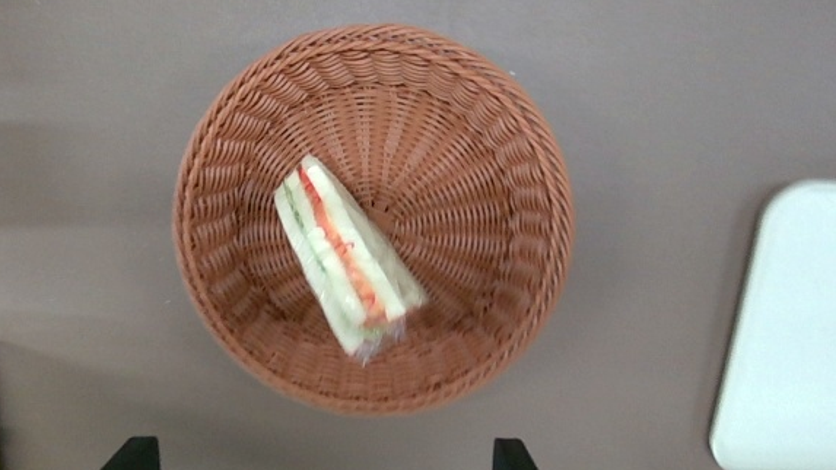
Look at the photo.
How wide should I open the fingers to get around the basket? 29.1 cm.
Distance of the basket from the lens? 43.9 cm.
